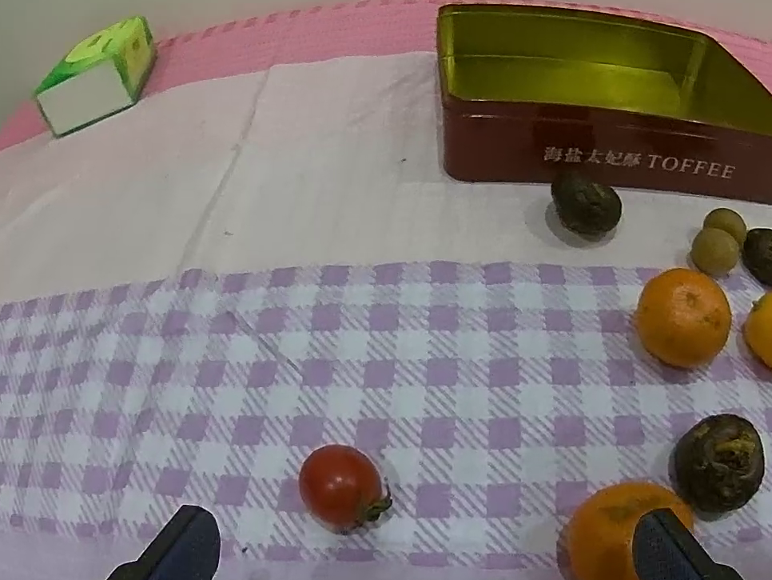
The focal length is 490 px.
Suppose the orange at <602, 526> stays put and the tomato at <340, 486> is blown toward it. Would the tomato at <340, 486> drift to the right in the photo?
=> Yes.
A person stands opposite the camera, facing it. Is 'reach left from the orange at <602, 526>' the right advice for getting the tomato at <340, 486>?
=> No.
